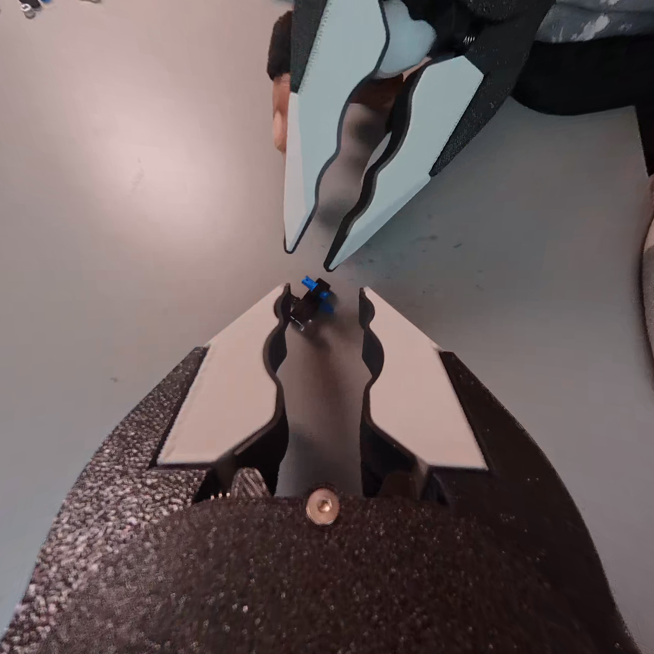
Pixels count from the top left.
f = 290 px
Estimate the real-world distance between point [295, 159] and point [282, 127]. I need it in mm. It's about 24 millimeters.
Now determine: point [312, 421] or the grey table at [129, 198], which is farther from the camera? The grey table at [129, 198] is further away.
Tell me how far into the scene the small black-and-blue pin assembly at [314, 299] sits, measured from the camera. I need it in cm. About 16.2 centimeters from the camera.
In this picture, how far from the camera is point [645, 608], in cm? It's 14.2 centimeters away.
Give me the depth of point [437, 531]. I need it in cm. It's roughly 5.0 centimeters from the lens.
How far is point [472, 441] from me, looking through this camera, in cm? Maybe 6.8 centimeters.
